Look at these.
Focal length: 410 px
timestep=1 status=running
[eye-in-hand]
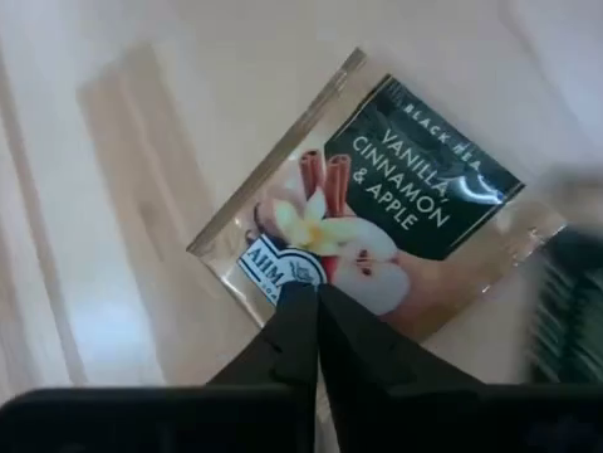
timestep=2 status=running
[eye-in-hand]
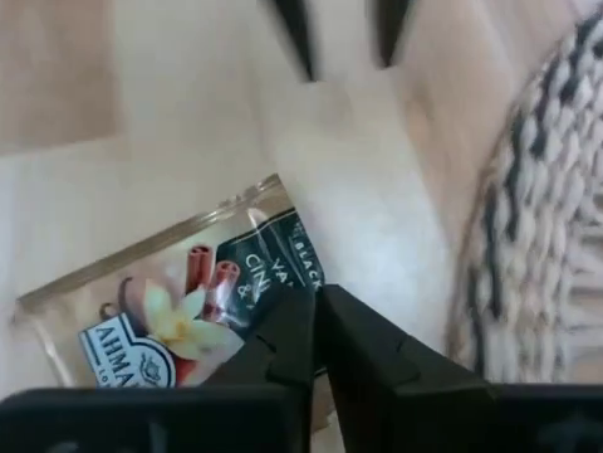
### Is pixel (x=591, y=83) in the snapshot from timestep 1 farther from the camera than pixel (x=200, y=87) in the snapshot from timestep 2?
no

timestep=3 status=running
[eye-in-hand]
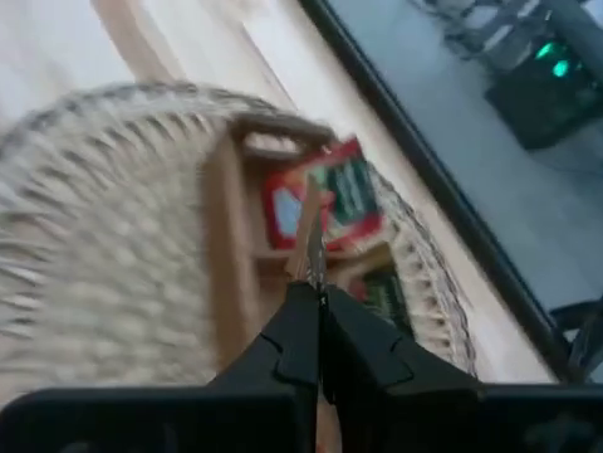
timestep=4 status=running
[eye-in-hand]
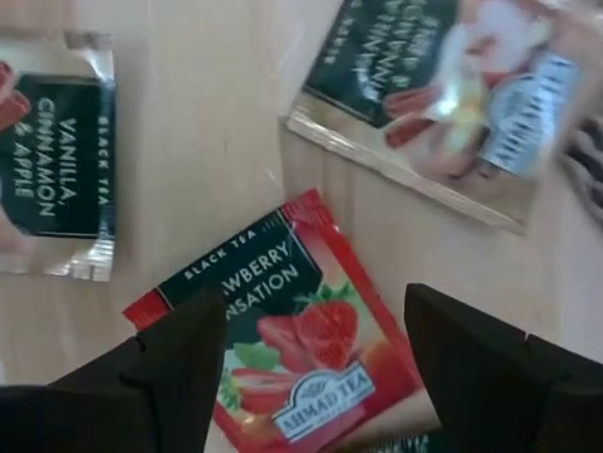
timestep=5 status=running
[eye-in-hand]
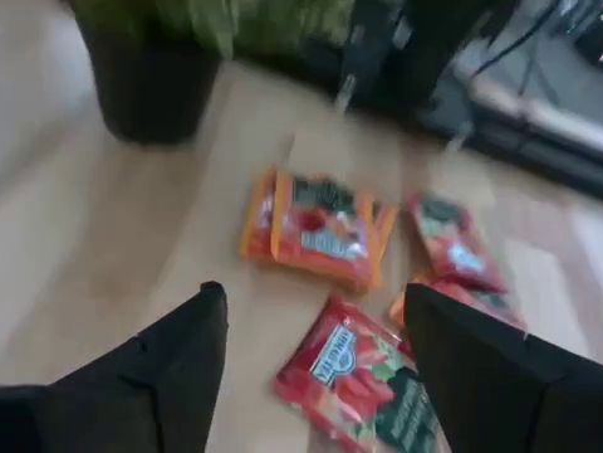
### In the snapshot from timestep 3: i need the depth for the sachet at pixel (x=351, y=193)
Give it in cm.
25.3 cm

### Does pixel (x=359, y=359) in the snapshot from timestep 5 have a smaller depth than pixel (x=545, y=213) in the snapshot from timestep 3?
yes

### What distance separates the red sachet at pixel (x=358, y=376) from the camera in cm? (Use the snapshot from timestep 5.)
20.0 cm

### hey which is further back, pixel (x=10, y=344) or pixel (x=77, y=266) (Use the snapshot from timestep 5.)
pixel (x=77, y=266)

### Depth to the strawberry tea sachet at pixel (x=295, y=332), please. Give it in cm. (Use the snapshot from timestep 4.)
12.5 cm

